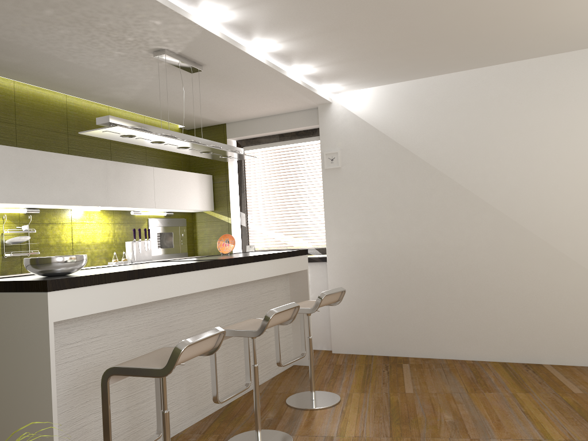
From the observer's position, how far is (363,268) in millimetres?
5280

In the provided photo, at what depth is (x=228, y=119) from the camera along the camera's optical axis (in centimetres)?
591

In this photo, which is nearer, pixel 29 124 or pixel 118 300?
pixel 118 300

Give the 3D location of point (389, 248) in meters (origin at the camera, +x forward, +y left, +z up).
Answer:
(5.16, -0.97, -0.28)

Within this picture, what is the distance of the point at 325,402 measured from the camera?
3.81 metres

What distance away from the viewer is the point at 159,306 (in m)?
3.31

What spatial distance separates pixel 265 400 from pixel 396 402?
39.6 inches

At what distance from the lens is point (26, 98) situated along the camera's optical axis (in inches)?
171

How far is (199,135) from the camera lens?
630cm

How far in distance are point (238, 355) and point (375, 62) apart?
109 inches

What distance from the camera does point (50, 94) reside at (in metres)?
4.56

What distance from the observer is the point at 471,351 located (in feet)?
15.8

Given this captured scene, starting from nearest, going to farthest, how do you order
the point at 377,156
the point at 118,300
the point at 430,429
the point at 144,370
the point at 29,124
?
the point at 144,370 < the point at 118,300 < the point at 430,429 < the point at 29,124 < the point at 377,156

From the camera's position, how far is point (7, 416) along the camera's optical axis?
2452mm

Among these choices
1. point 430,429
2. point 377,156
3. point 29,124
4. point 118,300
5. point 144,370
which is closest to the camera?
point 144,370

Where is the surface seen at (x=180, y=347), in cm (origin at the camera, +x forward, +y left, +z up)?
(215, 48, -54)

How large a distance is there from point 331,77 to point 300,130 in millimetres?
1122

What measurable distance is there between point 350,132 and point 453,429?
3.13 m

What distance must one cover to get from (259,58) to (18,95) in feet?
6.79

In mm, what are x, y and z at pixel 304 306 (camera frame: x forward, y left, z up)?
(3818, -80, -644)

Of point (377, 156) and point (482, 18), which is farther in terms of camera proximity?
point (377, 156)

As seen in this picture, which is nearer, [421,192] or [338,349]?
[421,192]

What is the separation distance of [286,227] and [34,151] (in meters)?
2.87
